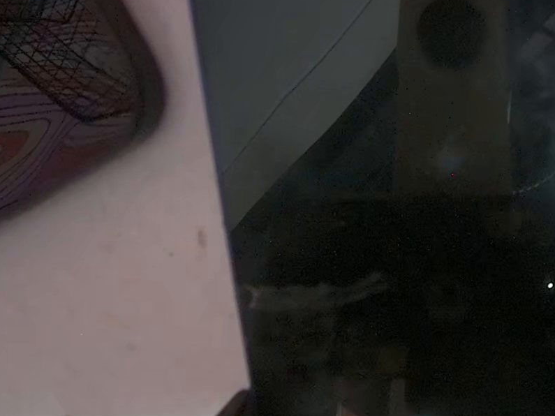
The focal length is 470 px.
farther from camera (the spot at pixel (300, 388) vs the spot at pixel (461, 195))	The spot at pixel (300, 388).
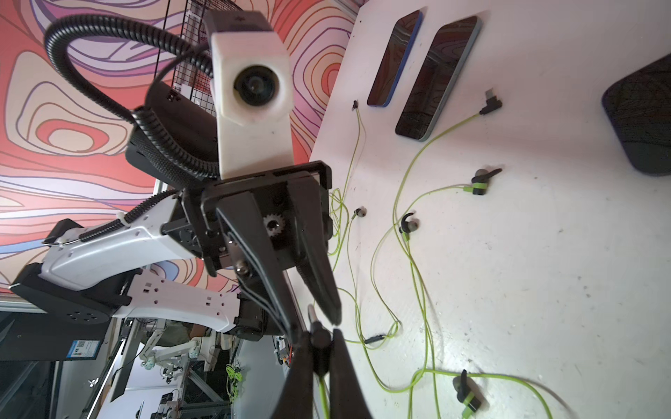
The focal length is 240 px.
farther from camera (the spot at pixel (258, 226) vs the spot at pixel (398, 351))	The spot at pixel (398, 351).
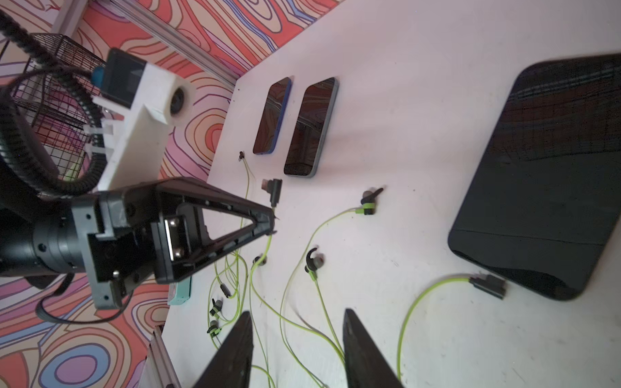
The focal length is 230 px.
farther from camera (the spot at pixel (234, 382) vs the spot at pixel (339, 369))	The spot at pixel (339, 369).
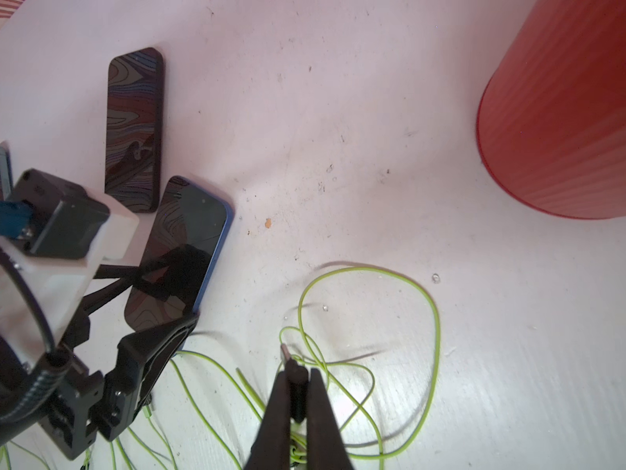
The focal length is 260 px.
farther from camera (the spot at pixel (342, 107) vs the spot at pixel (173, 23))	The spot at pixel (173, 23).
